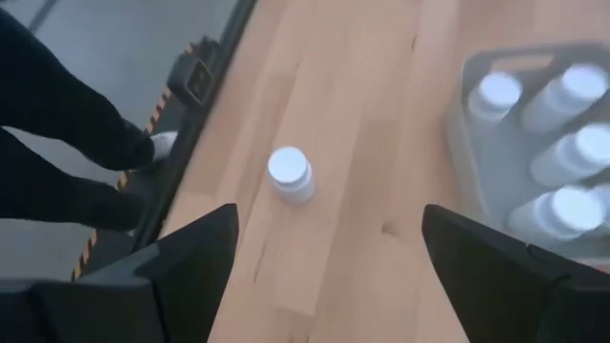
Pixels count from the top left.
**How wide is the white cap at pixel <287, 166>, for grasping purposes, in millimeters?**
Best guess: 36 millimeters.

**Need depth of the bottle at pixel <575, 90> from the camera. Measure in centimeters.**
27.5 centimeters.

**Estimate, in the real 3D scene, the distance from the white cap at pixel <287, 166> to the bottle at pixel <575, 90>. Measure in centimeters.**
26.8 centimeters or so.

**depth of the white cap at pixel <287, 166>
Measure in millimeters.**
That's 285 millimeters.

